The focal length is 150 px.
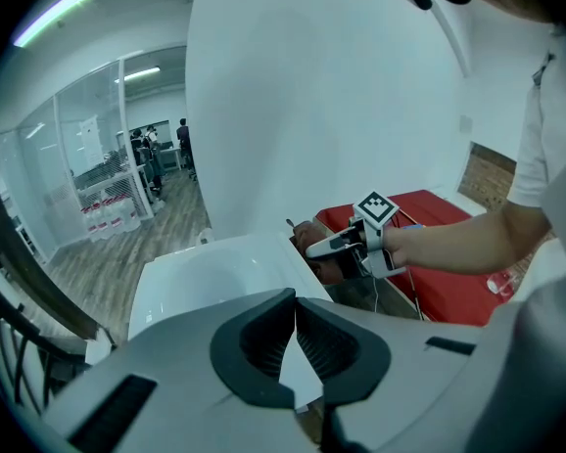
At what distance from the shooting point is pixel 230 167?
14.19 inches

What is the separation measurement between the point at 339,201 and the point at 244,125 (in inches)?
17.88

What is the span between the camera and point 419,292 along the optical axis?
27.1 centimetres

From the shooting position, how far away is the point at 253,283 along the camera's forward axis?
204mm

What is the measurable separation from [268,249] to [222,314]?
20.6 centimetres

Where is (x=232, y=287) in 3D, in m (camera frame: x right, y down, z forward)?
(-0.072, 0.086, 0.198)

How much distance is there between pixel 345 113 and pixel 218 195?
1.535 ft

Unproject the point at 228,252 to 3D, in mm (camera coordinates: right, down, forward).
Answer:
(-90, 44, 237)

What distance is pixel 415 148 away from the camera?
0.621m

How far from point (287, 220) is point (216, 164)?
0.279 meters

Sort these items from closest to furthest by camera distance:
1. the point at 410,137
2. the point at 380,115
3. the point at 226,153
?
the point at 226,153 < the point at 380,115 < the point at 410,137

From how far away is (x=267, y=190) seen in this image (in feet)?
1.440

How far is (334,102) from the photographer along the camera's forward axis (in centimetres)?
35.5

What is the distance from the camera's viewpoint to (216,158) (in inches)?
13.21

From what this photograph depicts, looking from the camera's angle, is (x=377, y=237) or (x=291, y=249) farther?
(x=291, y=249)

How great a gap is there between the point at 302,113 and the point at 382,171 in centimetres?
50.8

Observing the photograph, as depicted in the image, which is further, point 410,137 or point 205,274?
point 410,137

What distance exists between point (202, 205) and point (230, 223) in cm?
209.3

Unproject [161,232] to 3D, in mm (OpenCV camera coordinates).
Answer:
(-1591, 77, 1651)

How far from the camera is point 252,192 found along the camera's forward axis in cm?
42.3

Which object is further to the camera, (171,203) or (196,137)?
(171,203)

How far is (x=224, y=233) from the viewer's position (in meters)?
0.458

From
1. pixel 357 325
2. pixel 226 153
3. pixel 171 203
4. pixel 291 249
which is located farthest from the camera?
pixel 171 203
